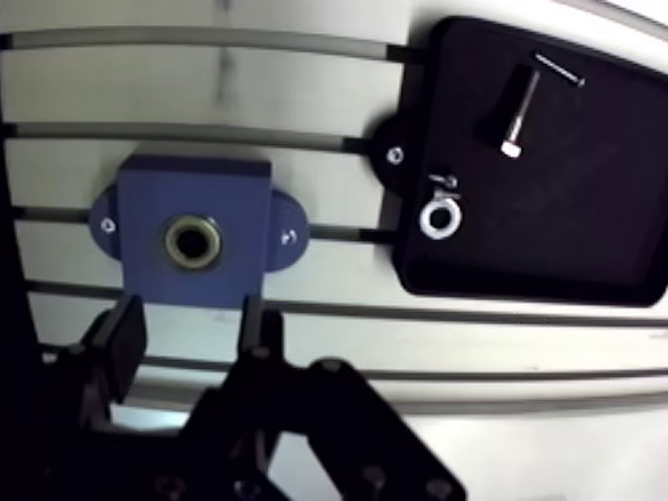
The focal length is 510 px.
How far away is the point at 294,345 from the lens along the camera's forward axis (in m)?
0.314

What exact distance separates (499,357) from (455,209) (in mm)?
124

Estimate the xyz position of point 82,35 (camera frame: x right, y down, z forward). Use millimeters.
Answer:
(-126, -112, 221)

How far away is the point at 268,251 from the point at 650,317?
0.291 meters

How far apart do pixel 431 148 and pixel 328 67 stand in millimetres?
66

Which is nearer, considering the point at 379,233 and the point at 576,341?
the point at 379,233

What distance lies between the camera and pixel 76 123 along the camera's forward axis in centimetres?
24.3

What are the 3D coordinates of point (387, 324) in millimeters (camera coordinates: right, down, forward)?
(33, 45, 312)

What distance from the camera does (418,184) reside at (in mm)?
250

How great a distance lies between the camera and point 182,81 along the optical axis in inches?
9.17

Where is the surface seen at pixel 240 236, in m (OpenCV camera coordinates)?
(-0.046, -0.007, 0.249)

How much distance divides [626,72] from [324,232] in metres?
0.201

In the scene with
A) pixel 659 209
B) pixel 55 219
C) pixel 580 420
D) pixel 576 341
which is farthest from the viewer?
pixel 580 420

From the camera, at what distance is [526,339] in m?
0.329

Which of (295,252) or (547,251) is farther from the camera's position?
(547,251)

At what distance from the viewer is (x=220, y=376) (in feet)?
1.053

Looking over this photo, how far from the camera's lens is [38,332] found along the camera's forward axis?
11.50 inches

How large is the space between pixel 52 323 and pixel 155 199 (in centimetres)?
13.0

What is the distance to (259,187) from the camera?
0.239 metres

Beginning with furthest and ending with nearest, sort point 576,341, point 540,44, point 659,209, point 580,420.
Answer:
point 580,420
point 576,341
point 659,209
point 540,44

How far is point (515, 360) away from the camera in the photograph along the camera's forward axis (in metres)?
0.338

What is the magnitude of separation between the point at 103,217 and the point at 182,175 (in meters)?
0.057

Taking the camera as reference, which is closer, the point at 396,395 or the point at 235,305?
the point at 235,305
